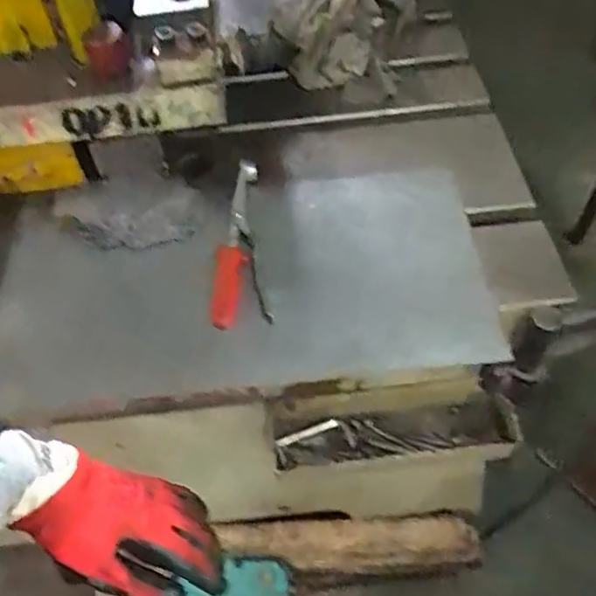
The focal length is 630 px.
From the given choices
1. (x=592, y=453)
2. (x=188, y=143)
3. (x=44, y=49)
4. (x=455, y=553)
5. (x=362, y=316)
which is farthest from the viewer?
(x=592, y=453)

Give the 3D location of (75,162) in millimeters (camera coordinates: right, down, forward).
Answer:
(-258, -158, 734)

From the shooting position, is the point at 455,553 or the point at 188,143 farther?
the point at 455,553

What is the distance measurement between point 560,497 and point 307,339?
111.2cm

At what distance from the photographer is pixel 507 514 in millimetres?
1485

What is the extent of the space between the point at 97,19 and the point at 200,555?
0.527 metres

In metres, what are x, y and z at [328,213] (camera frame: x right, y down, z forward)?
(0.032, -0.089, 0.666)

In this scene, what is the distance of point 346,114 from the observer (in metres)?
0.781

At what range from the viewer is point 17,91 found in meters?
0.657

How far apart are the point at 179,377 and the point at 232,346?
0.064 metres

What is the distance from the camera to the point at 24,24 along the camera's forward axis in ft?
2.205

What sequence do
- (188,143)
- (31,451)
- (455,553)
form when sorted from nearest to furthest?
(31,451)
(188,143)
(455,553)

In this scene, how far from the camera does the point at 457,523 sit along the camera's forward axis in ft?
4.154

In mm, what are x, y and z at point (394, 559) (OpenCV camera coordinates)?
(194, 526, 1269)

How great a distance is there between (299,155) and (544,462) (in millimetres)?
1082

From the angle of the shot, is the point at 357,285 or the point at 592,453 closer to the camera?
the point at 357,285

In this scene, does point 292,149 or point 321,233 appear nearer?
point 321,233

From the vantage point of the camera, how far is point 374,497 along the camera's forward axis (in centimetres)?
111.9

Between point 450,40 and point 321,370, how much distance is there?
0.524 meters

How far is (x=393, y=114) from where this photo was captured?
0.783 meters

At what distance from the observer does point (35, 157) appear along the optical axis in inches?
28.83

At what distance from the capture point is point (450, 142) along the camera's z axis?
0.740m

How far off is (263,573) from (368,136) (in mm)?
828
